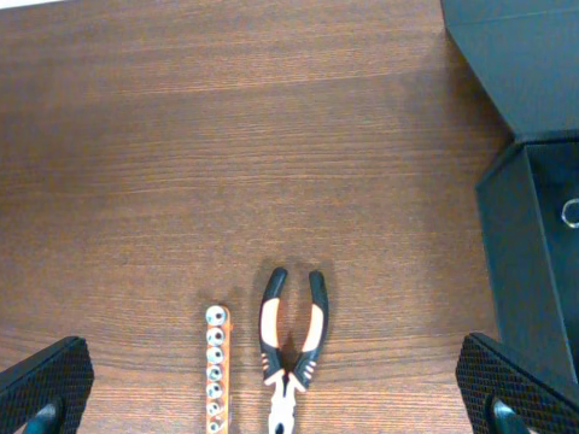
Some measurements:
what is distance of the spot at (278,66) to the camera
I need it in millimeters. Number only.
395

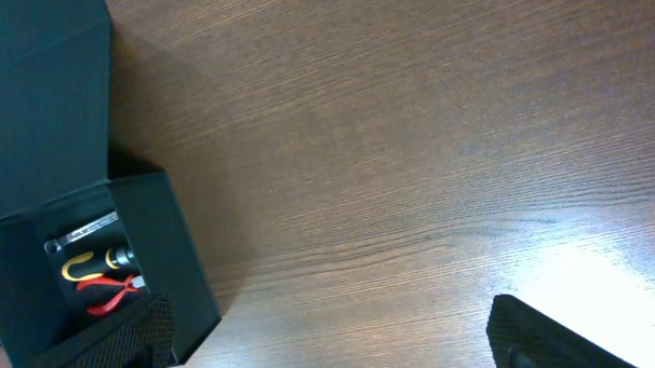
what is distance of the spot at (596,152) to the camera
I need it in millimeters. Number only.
308

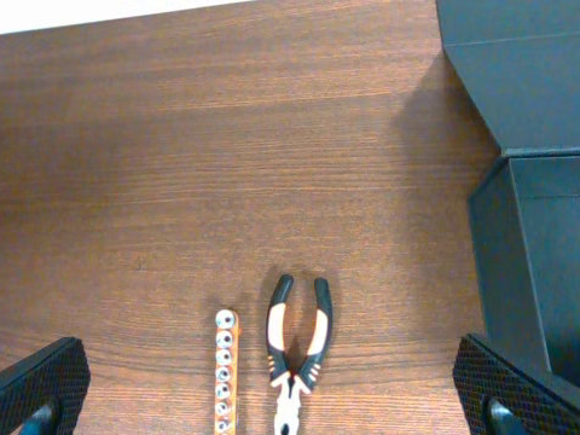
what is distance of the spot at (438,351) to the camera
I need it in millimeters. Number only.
319

